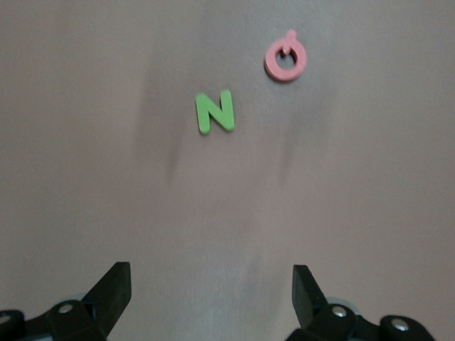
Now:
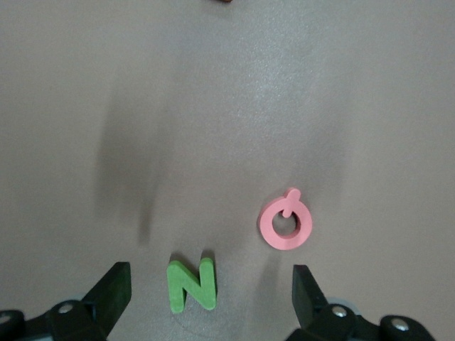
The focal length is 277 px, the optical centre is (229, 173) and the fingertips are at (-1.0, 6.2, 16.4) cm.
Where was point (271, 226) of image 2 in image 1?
[275, 61]
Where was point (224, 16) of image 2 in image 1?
out of view
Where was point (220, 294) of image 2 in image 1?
[237, 113]
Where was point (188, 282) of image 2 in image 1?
[212, 107]
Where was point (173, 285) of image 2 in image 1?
[201, 108]
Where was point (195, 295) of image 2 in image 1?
[218, 117]
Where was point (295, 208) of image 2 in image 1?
[292, 45]
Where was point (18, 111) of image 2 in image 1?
out of view
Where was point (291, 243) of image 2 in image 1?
[292, 73]
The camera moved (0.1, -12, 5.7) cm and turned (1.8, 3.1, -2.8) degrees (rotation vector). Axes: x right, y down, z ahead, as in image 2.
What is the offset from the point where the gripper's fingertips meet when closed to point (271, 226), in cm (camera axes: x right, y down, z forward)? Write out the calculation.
In image 1: (275, 61)
Lens distortion: small
Corrected for the turn = (275, 61) rotated by (-1.8, -3.1, 2.8) degrees = (264, 74)
Parallax in y = 74 - 226 = -152 px
Pixels from centre = 74 - 173 = -99 px
Depth = (focal length × move down - pixels from centre × move ahead) / parallax = (277 × (-12) - (-99) × 5.7) / (-152) = (-3324 - (-564.3)) / (-152) = -2759.7 / (-152) = 18.2 cm
Right of the camera = (x - centre x) × depth / focal length = (271 - 229) × 18.2 / 277 = 2.8 cm
Down from the camera = (y - centre y) × depth / focal length = (226 - 173) × 18.2 / 277 = 3.5 cm
Offset = (right, down, depth) - fingertips = (2.8, 3.5, 18.2) - (-1.0, 6.2, 16.4) = (3.8, -2.7, 1.8) cm
Between the fingers? no
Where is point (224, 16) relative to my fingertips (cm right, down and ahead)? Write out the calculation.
In image 1: out of view, so can't triangulate
Estimated depth ≈ 17.0 cm
Right of the camera = (x - centre x) × depth / focal length = (224 - 229) × 17.0 / 277 = -0.3 cm
Down from the camera = (y - centre y) × depth / focal length = (16 - 173) × 17.0 / 277 = -9.6 cm
Offset = (right, down, depth) - fingertips = (-0.3, -9.6, 17.0) - (-1.0, 6.2, 16.4) = (0.7, -15.8, 0.6) cm
Between the fingers? no
